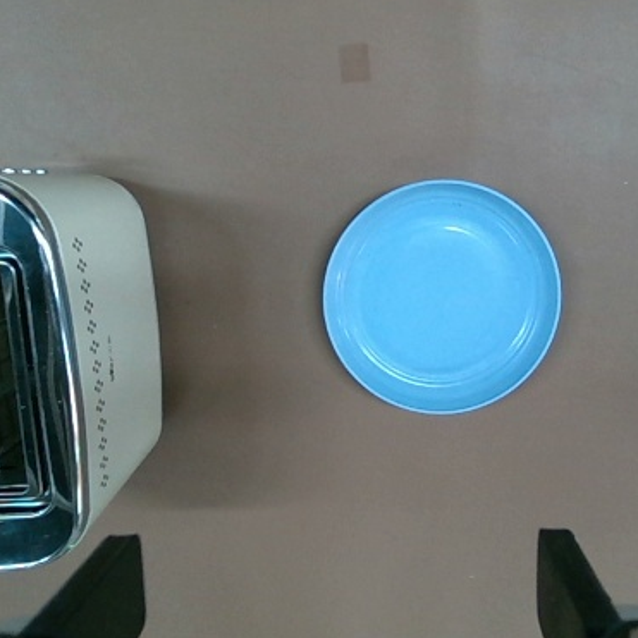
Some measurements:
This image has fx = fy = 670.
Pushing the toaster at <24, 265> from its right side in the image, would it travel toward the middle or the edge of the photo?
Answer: the edge
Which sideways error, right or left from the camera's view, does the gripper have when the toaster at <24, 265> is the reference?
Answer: right
